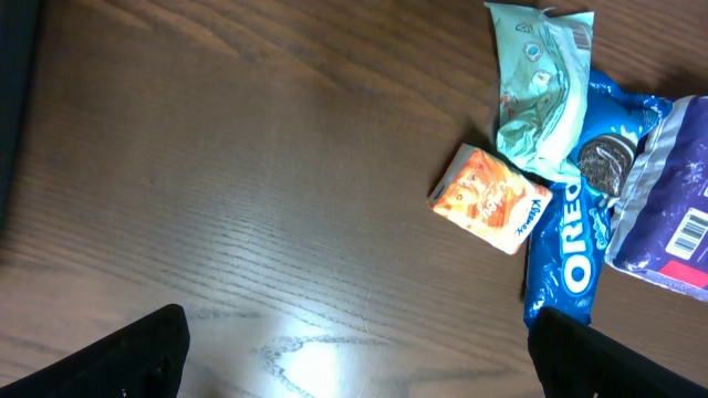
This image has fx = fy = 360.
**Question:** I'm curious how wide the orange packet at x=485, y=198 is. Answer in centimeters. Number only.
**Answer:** 5.1

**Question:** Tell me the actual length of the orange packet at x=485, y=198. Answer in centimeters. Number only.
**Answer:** 7.3

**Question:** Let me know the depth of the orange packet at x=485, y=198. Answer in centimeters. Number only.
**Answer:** 24.8

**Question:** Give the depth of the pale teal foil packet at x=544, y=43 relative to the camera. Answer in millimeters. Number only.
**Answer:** 229

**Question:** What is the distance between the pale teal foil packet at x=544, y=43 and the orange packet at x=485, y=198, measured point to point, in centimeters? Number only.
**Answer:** 10.6

